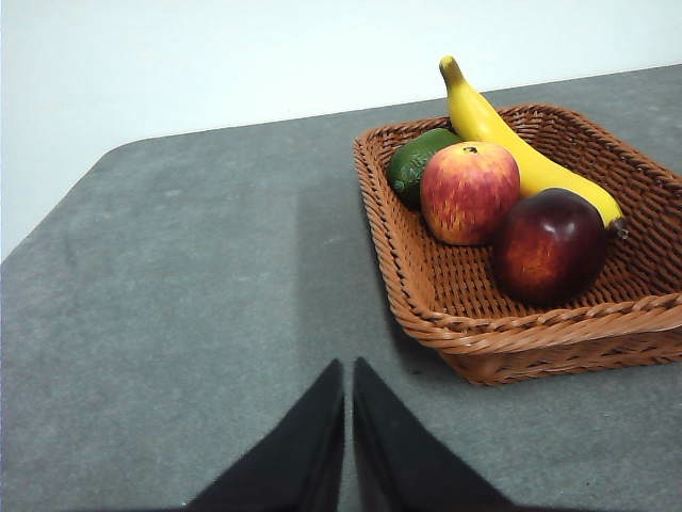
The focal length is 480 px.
greater camera distance (pixel 41,226, pixel 587,329) = pixel 41,226
straight-line distance pixel 330,213 to pixel 587,329 = 27.8 cm
camera range to pixel 104,19 = 61.7 cm
depth order pixel 512,173 vs pixel 200,83 - farther = pixel 200,83
